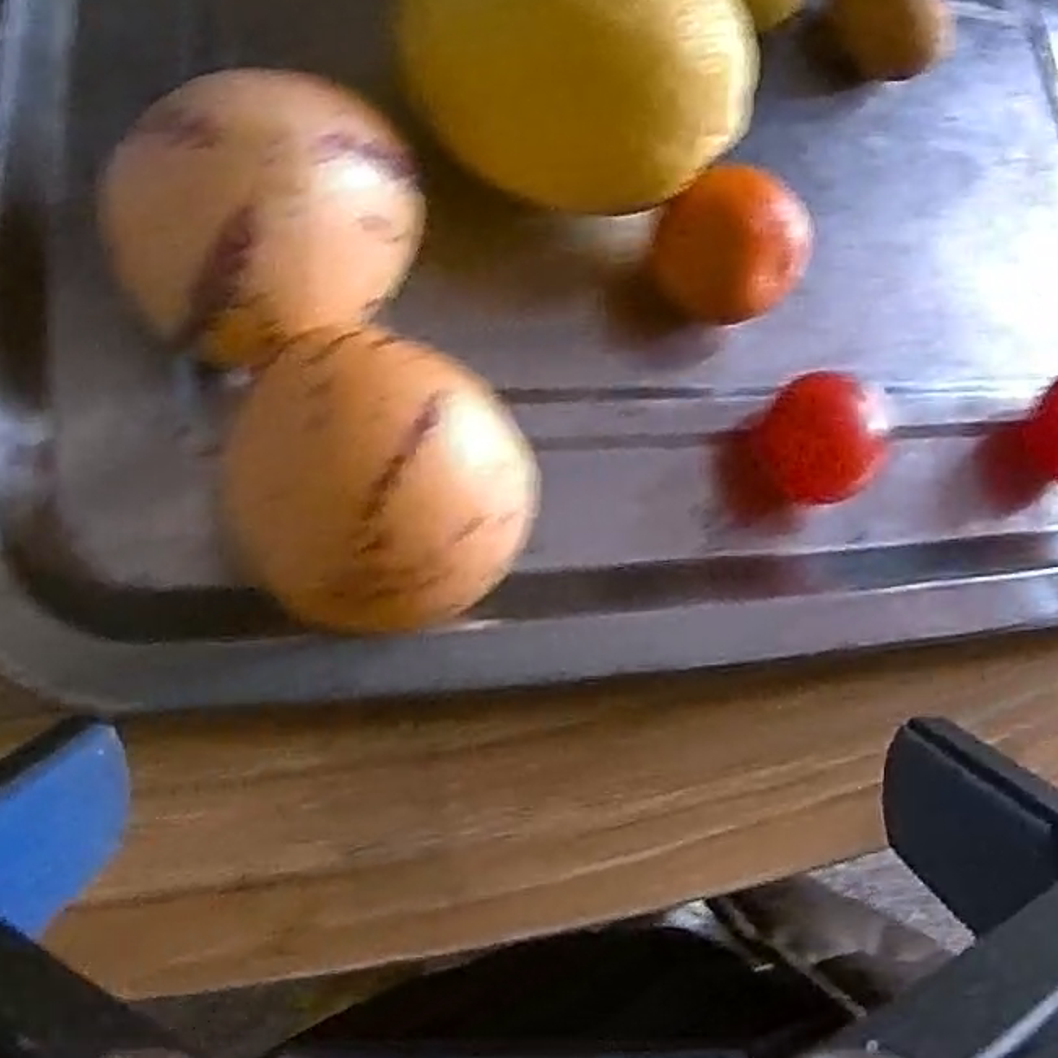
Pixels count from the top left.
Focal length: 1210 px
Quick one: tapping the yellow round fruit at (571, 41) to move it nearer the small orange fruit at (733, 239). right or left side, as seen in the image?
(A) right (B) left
B

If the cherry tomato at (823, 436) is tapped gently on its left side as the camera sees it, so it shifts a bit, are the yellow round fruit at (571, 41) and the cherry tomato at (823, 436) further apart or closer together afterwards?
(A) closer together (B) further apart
B

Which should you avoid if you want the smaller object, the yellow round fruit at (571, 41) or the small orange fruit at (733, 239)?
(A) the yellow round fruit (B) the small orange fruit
A

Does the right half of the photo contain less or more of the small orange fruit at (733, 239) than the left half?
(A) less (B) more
B

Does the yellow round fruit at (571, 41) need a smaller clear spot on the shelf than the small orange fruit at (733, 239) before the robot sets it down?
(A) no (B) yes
A

